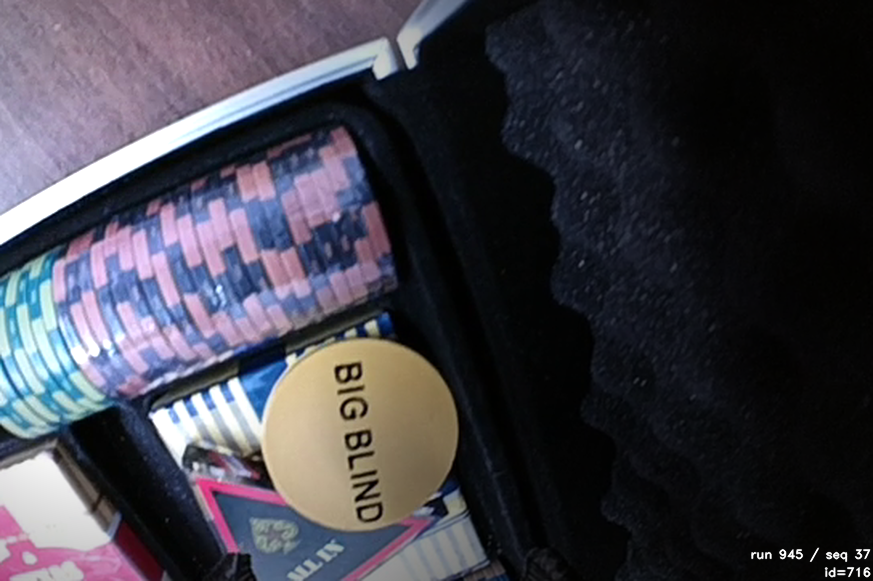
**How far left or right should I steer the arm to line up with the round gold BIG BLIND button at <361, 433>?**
Left by 0.7 centimeters

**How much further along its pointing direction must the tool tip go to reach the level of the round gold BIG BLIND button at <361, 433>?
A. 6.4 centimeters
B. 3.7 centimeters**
B. 3.7 centimeters

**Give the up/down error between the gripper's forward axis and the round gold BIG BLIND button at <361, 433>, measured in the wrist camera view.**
Up by 0.7 centimeters

